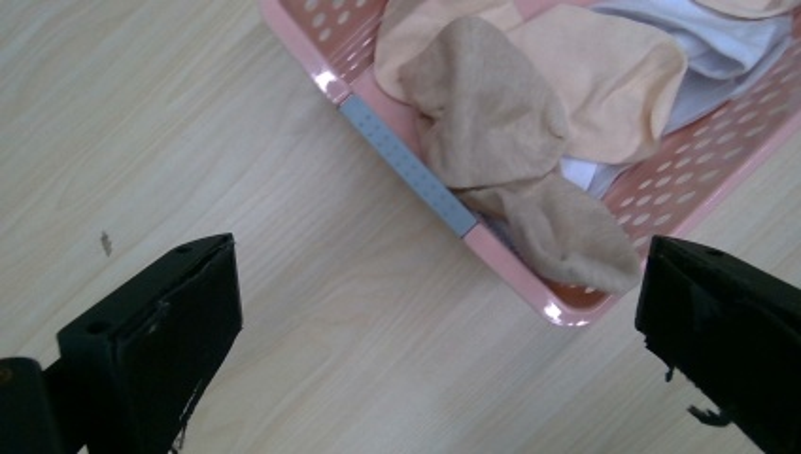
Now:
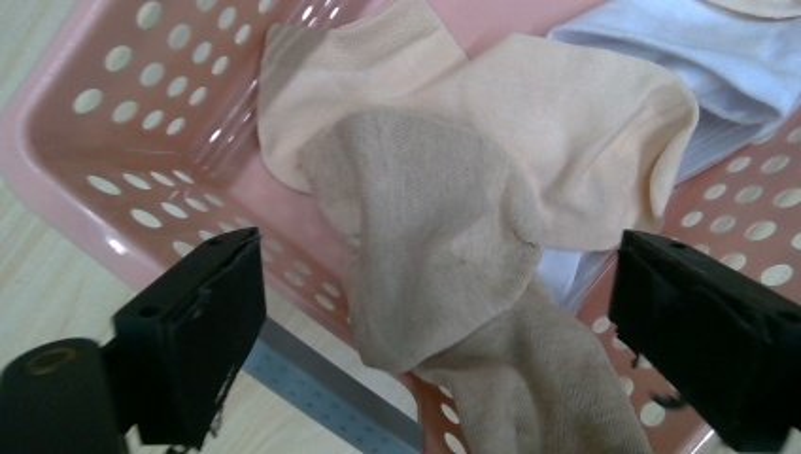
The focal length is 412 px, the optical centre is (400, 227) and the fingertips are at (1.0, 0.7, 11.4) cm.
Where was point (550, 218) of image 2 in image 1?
[575, 133]
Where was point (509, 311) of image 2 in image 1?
[541, 179]
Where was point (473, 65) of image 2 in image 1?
[529, 23]
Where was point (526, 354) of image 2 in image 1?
[551, 208]
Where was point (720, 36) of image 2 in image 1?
[708, 22]
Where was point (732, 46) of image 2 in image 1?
[715, 26]
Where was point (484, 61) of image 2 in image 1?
[537, 21]
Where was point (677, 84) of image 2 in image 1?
[672, 42]
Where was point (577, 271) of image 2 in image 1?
[592, 178]
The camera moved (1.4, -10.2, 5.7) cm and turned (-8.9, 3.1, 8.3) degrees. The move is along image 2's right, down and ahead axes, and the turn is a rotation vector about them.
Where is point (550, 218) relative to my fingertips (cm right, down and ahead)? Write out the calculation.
Match in image 1: (575, 133)
Lens distortion: small
With the camera's turn undone = (575, 133) rotated by (8.9, -3.1, -8.3) degrees = (537, 42)
Disparity in y = 42 - 218 = -176 px
Pixels from centre = 42 - 227 = -185 px
Depth = (focal length × move down - pixels from centre × move ahead) / disparity = (412 × (-10.2) - (-185) × 5.7) / (-176) = (-4202.4 - (-1054.5)) / (-176) = -3147.9 / (-176) = 17.9 cm
Right of the camera = (x - centre x) × depth / focal length = (550 - 400) × 17.9 / 412 = 6.5 cm
Down from the camera = (y - centre y) × depth / focal length = (218 - 227) × 17.9 / 412 = -0.4 cm
From the fingertips = (right, down, depth) - fingertips = (6.5, -0.4, 17.9) - (1.0, 0.7, 11.4) = (5.5, -1.1, 6.5) cm
Between the fingers? no
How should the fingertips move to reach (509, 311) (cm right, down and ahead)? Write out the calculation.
Match in image 1: (541, 179)
Lens distortion: small
With the camera's turn undone = (541, 179) rotated by (8.9, -3.1, -8.3) degrees = (508, 95)
Disparity in y = 95 - 311 = -216 px
Pixels from centre = 95 - 227 = -132 px
Depth = (focal length × move down - pixels from centre × move ahead) / disparity = (412 × (-10.2) - (-132) × 5.7) / (-216) = (-4202.4 - (-752.4)) / (-216) = -3450 / (-216) = 16.0 cm
Right of the camera = (x - centre x) × depth / focal length = (509 - 400) × 16.0 / 412 = 4.2 cm
Down from the camera = (y - centre y) × depth / focal length = (311 - 227) × 16.0 / 412 = 3.3 cm
From the fingertips = (right, down, depth) - fingertips = (4.2, 3.3, 16.0) - (1.0, 0.7, 11.4) = (3.2, 2.6, 4.6) cm
Between the fingers? no
